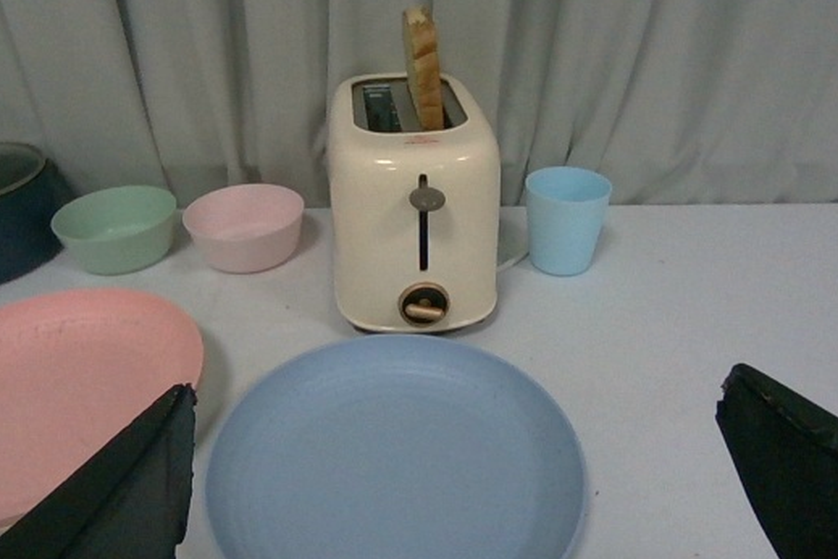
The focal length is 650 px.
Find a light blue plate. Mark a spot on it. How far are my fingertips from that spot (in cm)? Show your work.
Where the fingertips would meet: pixel (429, 388), depth ≈ 10.0 cm
Light blue plate: pixel (394, 480), depth ≈ 39.8 cm
Forward = object depth − fingertip depth = 39.8 − 10.0 = 29.8 cm
Right of the fingertips ≈ 0.2 cm
Down from the fingertips ≈ 12.4 cm
Total distance = √(forward² + right² + down²) = √(29.8² + 0.2² + 12.4²) = 32.3 cm
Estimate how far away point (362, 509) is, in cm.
38.0
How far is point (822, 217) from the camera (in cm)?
67.4
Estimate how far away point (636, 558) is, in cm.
35.4
